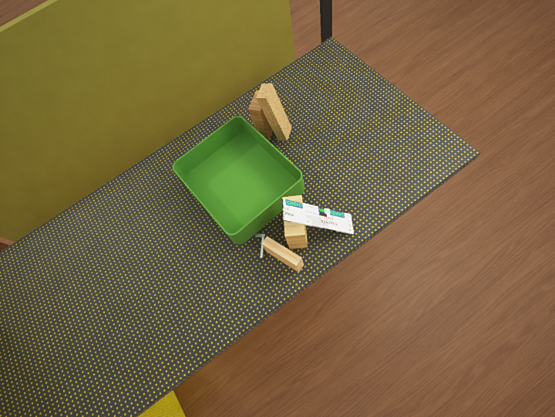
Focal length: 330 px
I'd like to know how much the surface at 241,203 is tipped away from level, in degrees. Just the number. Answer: 0
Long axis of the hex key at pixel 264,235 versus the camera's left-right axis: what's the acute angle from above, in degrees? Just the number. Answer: 86
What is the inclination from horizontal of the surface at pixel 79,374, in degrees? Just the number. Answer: 0
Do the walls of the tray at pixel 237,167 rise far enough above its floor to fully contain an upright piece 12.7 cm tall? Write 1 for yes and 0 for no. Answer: 0
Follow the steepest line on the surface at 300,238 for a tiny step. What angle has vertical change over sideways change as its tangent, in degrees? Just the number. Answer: 89
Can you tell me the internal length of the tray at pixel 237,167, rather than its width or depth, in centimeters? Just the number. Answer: 26.5
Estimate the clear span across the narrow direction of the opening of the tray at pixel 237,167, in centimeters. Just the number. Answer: 22.4
